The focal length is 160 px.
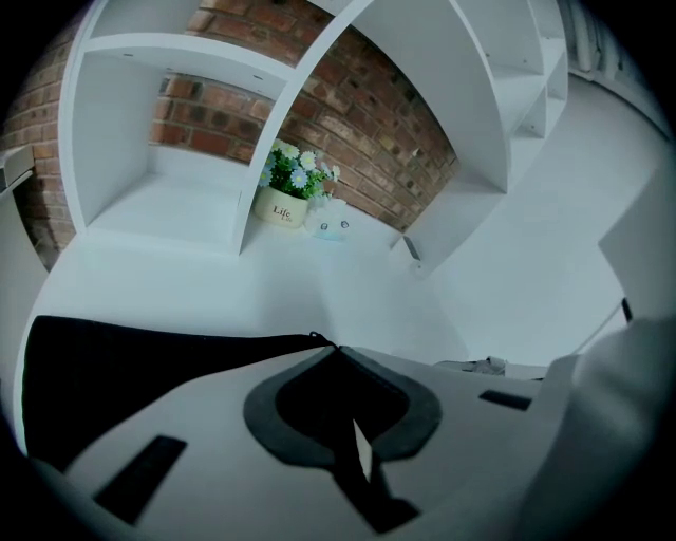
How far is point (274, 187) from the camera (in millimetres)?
304

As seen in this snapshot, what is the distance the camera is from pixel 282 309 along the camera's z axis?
22.2cm

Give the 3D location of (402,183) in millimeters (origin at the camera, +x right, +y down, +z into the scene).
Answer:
(276, -365, 603)

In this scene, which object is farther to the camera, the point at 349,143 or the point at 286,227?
the point at 349,143

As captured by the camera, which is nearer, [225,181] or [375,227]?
[225,181]

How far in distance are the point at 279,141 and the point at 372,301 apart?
1.246 feet

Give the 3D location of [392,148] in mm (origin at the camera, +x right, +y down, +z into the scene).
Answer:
(193, -429, 470)

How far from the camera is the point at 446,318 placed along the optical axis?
54.8 centimetres

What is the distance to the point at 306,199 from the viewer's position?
0.358 meters

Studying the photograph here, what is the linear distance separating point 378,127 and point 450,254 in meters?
0.545

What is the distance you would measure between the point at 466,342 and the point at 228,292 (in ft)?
2.490

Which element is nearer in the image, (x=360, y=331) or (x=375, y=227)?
(x=360, y=331)

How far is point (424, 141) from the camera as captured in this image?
0.471 metres

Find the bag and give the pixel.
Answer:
[138,365]

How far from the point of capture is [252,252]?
0.260 m

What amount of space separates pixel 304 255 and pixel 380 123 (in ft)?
1.584

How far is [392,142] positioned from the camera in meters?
0.452

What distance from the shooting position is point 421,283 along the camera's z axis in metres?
0.647
